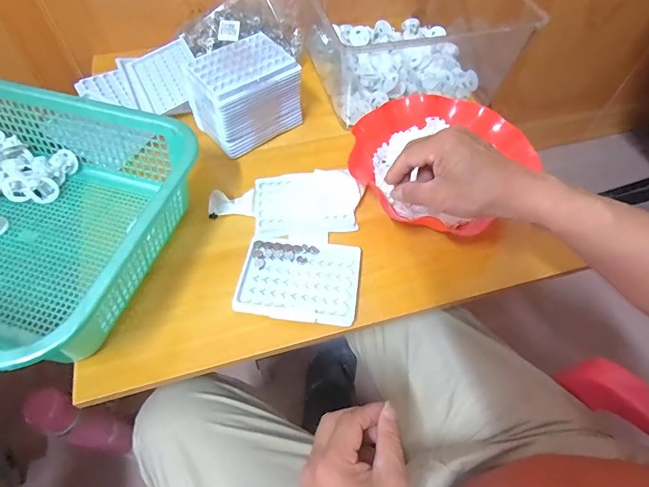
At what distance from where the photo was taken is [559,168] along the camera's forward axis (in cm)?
136.3

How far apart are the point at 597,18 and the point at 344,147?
34.13 inches

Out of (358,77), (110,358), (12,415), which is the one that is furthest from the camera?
(12,415)

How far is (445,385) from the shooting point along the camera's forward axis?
484 millimetres

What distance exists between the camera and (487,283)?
0.472 m

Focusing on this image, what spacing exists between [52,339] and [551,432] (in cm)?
47.9

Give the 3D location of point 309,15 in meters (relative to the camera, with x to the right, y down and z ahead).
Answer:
(-0.025, -0.373, 0.657)

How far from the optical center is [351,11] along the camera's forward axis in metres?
0.768

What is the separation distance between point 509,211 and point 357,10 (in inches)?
23.72

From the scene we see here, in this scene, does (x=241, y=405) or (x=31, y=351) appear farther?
(x=241, y=405)

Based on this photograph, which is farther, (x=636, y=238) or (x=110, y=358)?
(x=110, y=358)

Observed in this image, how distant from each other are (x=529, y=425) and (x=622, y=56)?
1.134 meters

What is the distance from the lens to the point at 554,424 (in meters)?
0.427

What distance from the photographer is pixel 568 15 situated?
1017mm

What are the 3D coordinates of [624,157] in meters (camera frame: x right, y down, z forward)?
(0.950, -0.272, 1.275)

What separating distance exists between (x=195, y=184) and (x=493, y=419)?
1.535 feet

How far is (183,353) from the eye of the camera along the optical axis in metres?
0.433

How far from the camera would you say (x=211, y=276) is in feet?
1.572

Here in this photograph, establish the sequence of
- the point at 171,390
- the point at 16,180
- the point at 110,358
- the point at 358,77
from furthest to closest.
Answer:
the point at 358,77 > the point at 16,180 > the point at 171,390 > the point at 110,358

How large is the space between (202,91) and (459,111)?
34.8cm

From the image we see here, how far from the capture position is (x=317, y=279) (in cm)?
45.5

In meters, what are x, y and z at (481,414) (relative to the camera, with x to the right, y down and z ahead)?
(0.176, 0.192, 0.451)
